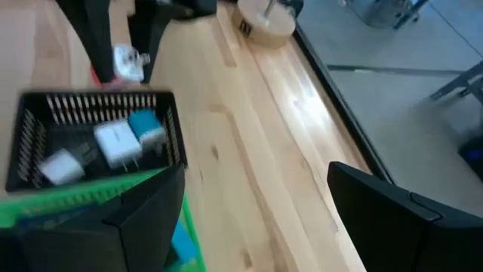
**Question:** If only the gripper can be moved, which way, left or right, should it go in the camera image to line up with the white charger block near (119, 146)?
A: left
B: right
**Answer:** A

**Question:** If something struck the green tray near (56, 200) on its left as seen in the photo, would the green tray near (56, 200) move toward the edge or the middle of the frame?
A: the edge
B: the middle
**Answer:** B

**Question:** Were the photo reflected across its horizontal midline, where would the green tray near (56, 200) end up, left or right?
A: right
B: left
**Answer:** B

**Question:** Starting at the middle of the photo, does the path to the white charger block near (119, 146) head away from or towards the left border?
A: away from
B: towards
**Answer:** B

